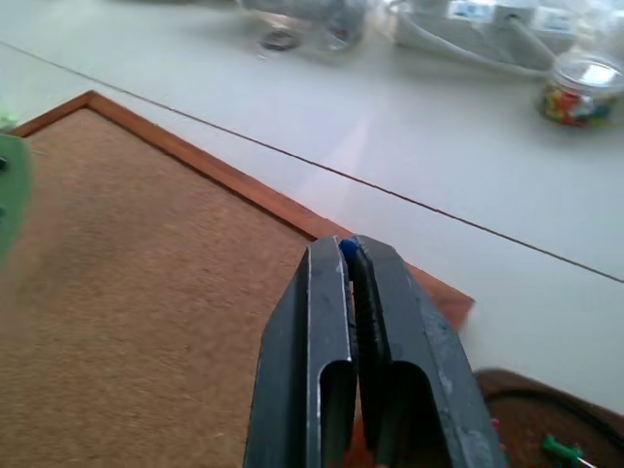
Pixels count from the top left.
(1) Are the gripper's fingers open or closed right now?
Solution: The gripper is closed, or very nearly so, around something small and blue at its tips.
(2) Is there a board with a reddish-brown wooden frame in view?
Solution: Yes, there is.
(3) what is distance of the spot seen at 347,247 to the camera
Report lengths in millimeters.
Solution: It's 92 mm away.
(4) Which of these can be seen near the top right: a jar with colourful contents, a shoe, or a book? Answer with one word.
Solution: Jar
